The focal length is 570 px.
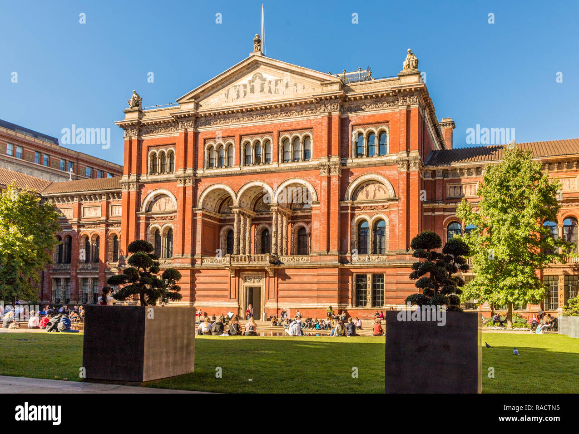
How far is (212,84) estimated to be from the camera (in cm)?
4973

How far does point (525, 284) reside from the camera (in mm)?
37806

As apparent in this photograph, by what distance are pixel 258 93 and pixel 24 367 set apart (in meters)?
36.4

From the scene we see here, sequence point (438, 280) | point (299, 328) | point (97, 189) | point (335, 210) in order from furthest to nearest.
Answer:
point (97, 189) → point (335, 210) → point (299, 328) → point (438, 280)

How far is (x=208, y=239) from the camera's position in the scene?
5066 cm

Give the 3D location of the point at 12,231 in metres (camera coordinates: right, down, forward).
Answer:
(-22.74, 1.17, 46.73)

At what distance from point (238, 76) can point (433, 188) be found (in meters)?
19.0

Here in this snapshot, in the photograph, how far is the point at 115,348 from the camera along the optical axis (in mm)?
13399

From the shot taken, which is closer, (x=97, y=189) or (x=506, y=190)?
(x=506, y=190)

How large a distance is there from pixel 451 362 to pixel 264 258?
35.1 m

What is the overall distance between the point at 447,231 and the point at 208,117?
22706mm

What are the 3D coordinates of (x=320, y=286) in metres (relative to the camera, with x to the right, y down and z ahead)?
(2.43, 5.41, 44.29)

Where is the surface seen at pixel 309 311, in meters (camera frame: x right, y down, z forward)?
(1.52, 7.35, 44.51)

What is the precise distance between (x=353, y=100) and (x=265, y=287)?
1666 cm

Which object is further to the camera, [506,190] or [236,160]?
[236,160]

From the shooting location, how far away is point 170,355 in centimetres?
1416

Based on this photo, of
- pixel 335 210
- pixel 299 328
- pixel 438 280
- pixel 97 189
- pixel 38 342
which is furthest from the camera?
pixel 97 189

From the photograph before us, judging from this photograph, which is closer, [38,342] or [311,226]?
[38,342]

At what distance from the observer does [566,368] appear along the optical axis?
17.1 meters

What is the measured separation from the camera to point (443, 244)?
45075 millimetres

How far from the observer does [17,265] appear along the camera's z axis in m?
47.5

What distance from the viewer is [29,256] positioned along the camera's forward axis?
47922 millimetres

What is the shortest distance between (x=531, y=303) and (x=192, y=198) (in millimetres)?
28173
